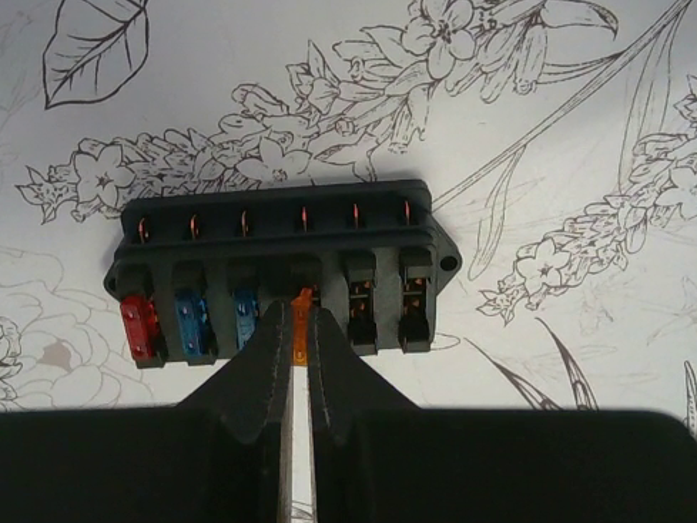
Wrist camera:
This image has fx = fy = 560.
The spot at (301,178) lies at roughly 171 mm from the camera.
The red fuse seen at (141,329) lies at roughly 150 mm from the camera.
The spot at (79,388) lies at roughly 202 mm from the camera.
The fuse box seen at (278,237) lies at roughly 160 mm from the camera.
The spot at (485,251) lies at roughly 187 mm from the camera.
